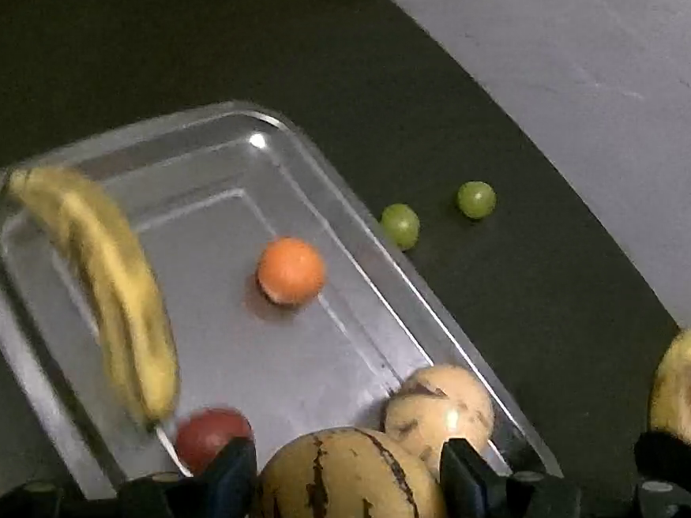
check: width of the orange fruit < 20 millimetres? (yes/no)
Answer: No
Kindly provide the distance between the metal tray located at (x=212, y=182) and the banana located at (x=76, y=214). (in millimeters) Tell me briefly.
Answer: I get 98 millimetres.
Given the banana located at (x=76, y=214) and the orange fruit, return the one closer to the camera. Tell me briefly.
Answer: I'd say the banana.
